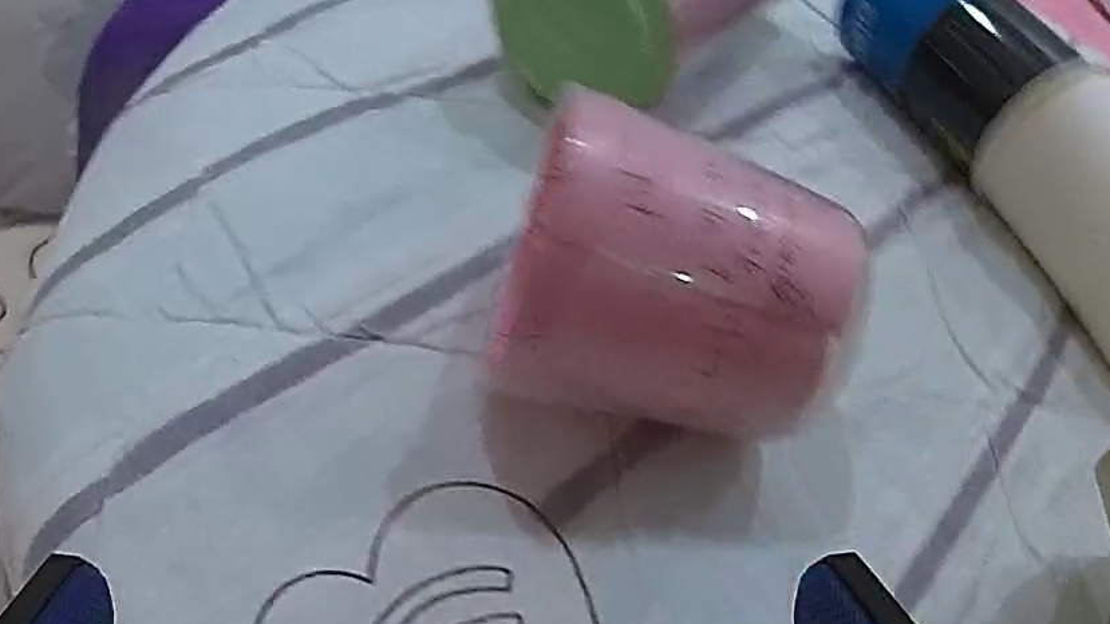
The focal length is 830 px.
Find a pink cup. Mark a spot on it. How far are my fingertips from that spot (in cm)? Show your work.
Where the fingertips would meet: pixel (446, 538), depth ≈ 13.1 cm
Pink cup: pixel (684, 285), depth ≈ 13.9 cm
Ahead = object depth − fingertip depth = 13.9 − 13.1 = 0.8 cm
Right of the fingertips ≈ 4.1 cm
Down from the fingertips ≈ -4.1 cm
Straight-line distance = √(ahead² + right² + down²) = √(0.8² + 4.1² + (-4.1)²) = 5.9 cm
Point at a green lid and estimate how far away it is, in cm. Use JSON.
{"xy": [581, 8], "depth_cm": 22.5}
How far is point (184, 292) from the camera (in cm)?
19.3
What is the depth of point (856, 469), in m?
0.17
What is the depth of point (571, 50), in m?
0.24
